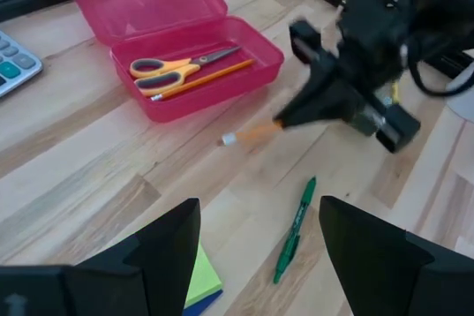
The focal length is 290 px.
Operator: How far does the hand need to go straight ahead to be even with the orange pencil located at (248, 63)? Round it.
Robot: around 39 centimeters
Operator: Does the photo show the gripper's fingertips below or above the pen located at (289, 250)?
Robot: above
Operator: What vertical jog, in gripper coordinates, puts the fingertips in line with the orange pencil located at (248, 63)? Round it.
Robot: 5 centimeters up
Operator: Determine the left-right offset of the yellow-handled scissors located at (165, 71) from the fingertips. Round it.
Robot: 11 centimeters left
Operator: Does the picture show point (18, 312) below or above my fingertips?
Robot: below
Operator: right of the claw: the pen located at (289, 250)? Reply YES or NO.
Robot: YES
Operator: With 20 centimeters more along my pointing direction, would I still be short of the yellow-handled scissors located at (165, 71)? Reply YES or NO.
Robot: YES
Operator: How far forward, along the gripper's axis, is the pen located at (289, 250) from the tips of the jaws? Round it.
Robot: around 17 centimeters
